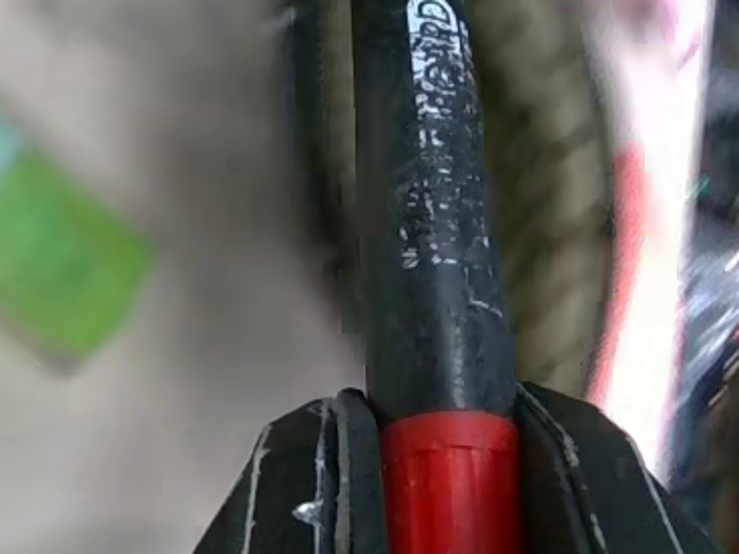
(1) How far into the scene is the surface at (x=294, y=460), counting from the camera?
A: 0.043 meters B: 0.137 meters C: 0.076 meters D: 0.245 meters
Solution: C: 0.076 meters
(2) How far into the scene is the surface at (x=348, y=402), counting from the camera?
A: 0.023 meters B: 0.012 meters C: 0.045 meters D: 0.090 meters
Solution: D: 0.090 meters
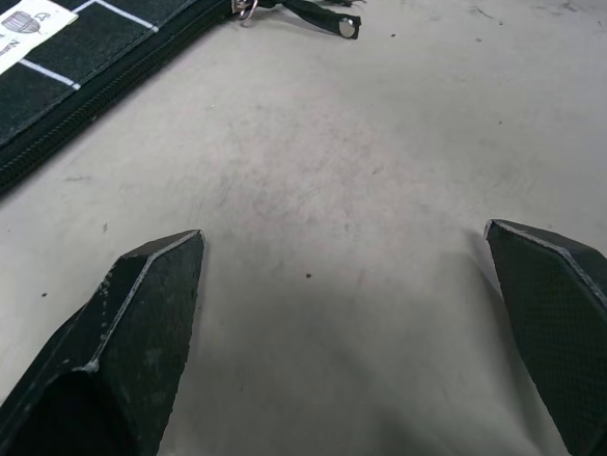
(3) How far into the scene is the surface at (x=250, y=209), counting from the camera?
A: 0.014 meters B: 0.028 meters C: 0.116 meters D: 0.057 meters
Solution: C: 0.116 meters
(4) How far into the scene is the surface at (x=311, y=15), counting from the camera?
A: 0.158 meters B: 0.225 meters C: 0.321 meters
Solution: A: 0.158 meters
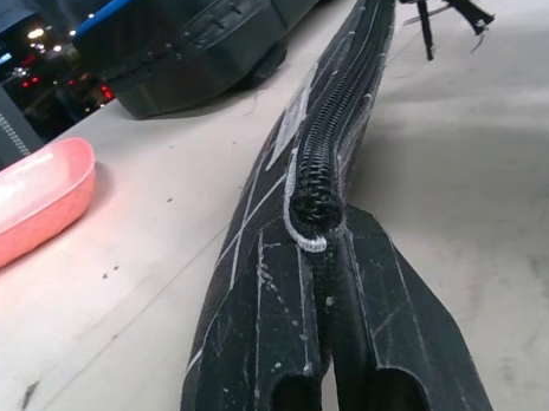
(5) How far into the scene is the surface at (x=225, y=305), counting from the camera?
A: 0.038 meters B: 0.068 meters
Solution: B: 0.068 meters
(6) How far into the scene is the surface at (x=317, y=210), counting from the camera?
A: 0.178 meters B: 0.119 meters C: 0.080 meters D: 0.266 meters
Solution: C: 0.080 meters
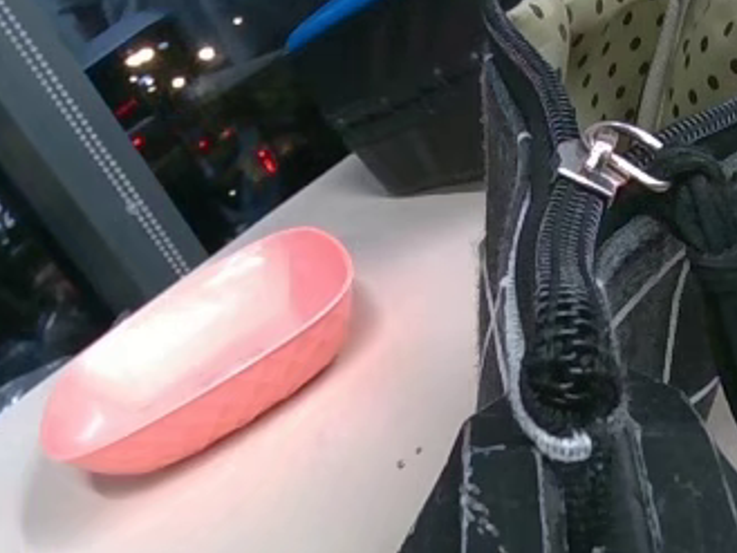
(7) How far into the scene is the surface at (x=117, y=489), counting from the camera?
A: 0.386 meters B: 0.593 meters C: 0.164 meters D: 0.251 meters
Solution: A: 0.386 meters
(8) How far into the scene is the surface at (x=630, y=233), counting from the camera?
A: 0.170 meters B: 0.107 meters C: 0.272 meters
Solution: B: 0.107 meters
